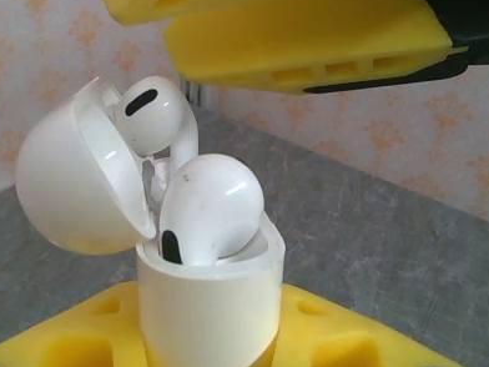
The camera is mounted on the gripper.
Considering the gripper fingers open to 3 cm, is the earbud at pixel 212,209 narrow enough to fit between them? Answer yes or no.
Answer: yes
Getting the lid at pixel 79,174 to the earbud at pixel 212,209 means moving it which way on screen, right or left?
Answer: right
